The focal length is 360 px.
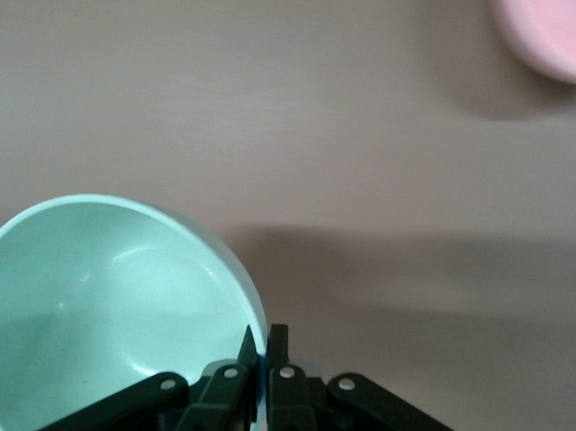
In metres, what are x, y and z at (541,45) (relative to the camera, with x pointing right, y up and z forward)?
(0.140, 0.094, 0.195)

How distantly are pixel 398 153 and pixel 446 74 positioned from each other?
0.196 feet

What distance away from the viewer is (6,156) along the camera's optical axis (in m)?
0.306

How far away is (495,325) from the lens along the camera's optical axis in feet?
0.821

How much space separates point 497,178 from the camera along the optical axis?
0.239m

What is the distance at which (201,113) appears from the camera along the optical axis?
272 millimetres

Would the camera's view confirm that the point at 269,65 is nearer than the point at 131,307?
No

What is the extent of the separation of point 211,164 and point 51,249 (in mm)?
137

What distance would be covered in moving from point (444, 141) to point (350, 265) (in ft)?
0.359

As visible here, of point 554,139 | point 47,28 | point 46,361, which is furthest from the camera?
point 47,28

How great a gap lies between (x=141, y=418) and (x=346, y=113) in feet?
0.713

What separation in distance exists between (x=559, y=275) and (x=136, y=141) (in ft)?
1.063

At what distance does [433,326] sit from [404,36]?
205mm

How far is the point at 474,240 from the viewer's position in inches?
9.71

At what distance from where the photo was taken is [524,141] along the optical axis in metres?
0.233

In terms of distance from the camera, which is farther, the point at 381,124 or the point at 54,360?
the point at 381,124

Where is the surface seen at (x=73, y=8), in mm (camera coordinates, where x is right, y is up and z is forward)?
(-168, 162, 280)

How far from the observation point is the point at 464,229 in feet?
0.810

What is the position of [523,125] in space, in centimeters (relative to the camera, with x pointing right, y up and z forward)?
(15.5, 6.0, 23.2)

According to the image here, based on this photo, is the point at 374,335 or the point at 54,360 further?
the point at 374,335

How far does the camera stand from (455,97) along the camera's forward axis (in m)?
0.237

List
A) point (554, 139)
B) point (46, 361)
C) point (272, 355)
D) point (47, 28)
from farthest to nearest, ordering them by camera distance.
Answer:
1. point (47, 28)
2. point (554, 139)
3. point (46, 361)
4. point (272, 355)

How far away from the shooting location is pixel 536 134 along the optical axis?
0.231 meters
